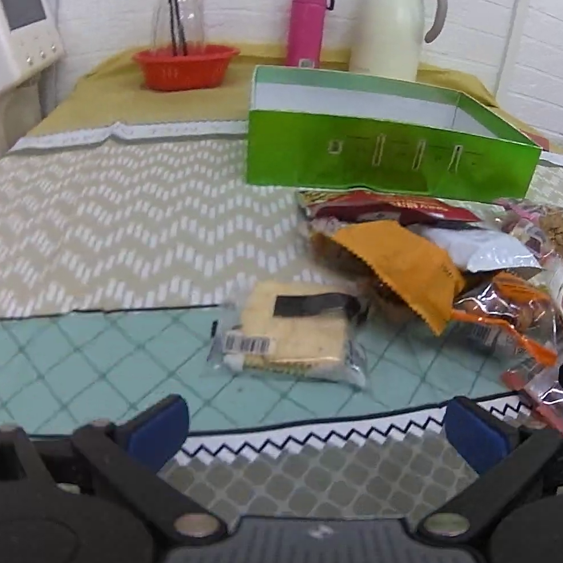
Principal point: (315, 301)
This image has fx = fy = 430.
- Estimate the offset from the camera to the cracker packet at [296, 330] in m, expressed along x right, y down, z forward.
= (-0.014, 0.017, 0.215)
